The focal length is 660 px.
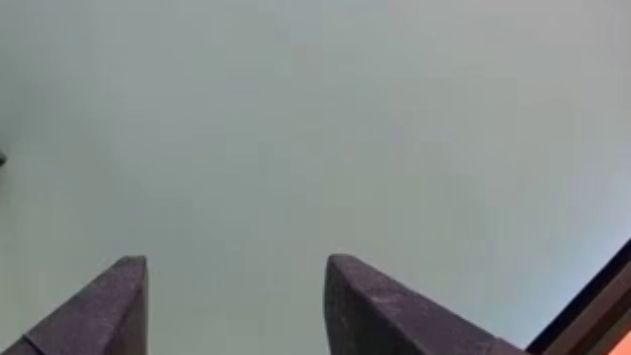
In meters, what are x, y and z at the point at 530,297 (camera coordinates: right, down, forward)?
(0.091, 0.052, 0.309)

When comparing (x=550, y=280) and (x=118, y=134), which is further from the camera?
(x=550, y=280)

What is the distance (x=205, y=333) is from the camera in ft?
0.893

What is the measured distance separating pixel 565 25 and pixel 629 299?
123 mm

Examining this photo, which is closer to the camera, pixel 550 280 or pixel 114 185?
pixel 114 185

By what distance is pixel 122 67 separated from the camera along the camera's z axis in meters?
0.270

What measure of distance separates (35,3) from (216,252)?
0.130 metres

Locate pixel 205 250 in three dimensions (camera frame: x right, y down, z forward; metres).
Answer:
(-0.047, 0.031, 0.274)

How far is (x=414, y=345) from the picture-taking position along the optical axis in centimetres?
7.9

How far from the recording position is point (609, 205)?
0.320 meters

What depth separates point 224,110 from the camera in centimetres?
28.0

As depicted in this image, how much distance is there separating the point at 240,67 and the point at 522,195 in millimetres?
136

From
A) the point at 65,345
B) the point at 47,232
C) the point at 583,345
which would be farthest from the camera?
the point at 583,345

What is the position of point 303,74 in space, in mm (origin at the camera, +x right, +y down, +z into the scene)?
(-7, -45, 289)

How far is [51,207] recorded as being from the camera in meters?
0.259

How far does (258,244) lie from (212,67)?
7.8 cm

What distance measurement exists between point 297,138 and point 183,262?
7.2cm

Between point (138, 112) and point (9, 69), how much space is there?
0.188ft

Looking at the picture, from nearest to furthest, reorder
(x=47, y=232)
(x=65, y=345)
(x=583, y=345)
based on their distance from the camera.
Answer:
(x=65, y=345)
(x=47, y=232)
(x=583, y=345)

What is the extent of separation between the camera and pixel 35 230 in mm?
257

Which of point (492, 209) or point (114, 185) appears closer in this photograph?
point (114, 185)

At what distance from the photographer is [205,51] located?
27.9 centimetres

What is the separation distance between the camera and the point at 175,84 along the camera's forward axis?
0.902 ft
